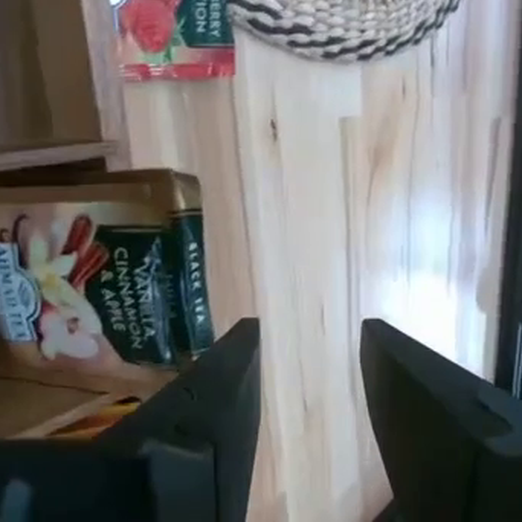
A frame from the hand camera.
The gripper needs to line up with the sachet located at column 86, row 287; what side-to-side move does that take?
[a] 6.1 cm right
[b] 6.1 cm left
b
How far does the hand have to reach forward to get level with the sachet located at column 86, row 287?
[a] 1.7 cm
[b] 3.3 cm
b
